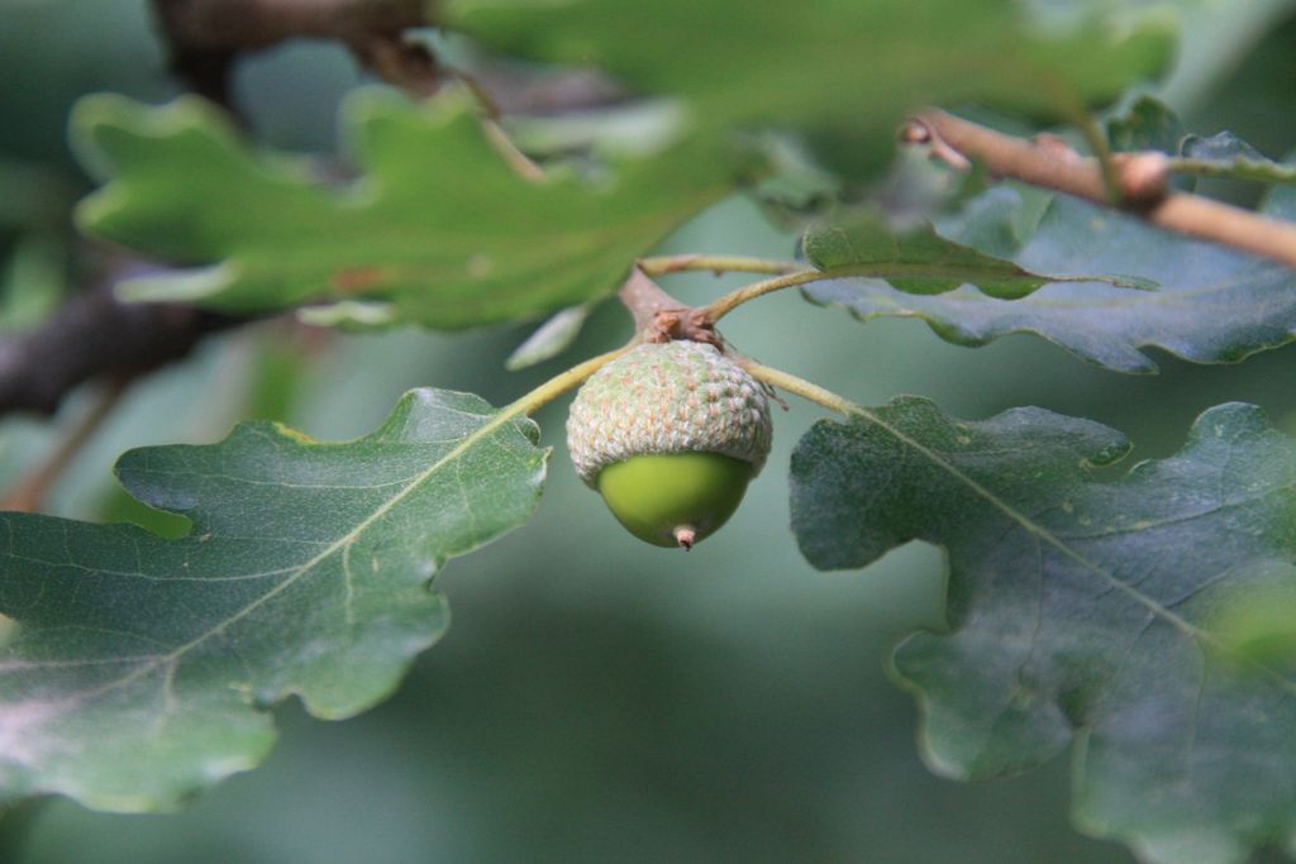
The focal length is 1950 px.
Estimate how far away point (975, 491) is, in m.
0.192
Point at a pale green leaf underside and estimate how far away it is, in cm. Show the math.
Pixel: (379, 220)
Edges: (89, 200), (732, 190)
Apparent span = √((732 − 89)² + (200 − 190)²) = 643 px
Actual span ≈ 5.0 cm
Depth = focal length × actual span ÷ apparent span = 1950 × 5.0 ÷ 643 = 15.2 cm
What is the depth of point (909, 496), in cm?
19.3
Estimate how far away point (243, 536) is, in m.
0.186
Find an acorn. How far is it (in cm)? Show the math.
Pixel: (668, 438)
Edges: (651, 542), (687, 342)
Apparent span = √((687 − 651)² + (542 − 342)²) = 203 px
Actual span ≈ 2.0 cm
Depth = focal length × actual span ÷ apparent span = 1950 × 2.0 ÷ 203 = 19.2 cm
